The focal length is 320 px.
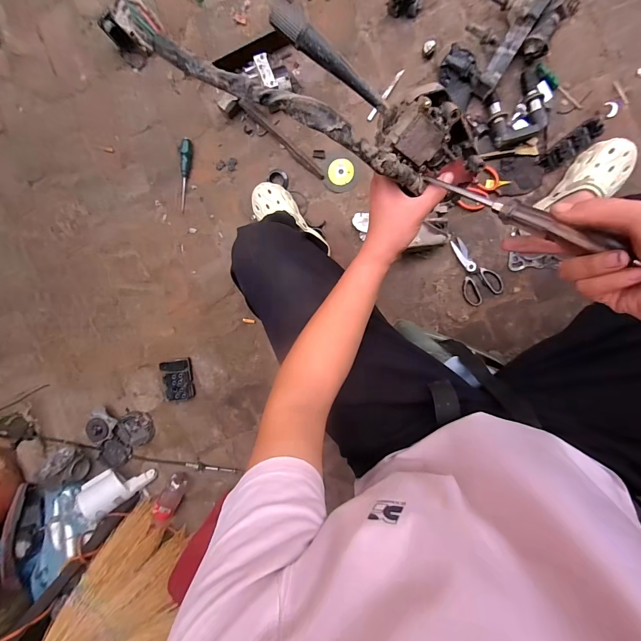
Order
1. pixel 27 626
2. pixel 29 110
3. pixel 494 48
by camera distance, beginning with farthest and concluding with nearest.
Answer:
pixel 29 110 > pixel 27 626 > pixel 494 48

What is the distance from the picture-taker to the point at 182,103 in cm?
87.5

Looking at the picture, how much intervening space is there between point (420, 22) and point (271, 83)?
38.6 cm

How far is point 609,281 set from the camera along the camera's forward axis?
230 millimetres

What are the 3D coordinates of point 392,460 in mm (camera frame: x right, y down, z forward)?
(93, 181, 418)

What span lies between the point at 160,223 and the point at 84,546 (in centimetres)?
96.1

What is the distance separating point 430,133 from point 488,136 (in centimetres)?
62.8

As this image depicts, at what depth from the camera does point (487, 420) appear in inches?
13.86

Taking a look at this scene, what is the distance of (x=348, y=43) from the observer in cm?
81.6

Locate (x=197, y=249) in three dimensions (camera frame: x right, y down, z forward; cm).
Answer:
(-36.2, -20.8, 95.0)

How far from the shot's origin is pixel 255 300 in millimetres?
433

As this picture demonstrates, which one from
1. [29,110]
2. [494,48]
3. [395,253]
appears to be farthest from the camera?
[29,110]

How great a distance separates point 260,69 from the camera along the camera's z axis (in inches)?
30.05

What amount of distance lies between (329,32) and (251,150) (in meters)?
0.347

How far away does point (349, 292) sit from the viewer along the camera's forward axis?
1.250 feet

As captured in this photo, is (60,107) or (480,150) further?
(60,107)

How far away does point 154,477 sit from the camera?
103.7 centimetres

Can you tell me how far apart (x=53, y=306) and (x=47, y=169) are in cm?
41.5

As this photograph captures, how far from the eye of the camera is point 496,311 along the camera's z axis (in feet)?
2.785

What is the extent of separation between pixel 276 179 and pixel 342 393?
655 mm

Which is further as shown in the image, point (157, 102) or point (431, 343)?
point (157, 102)

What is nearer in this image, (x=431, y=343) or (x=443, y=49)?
(x=431, y=343)

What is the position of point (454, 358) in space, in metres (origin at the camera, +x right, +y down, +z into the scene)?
(0.240, 0.068, 0.579)
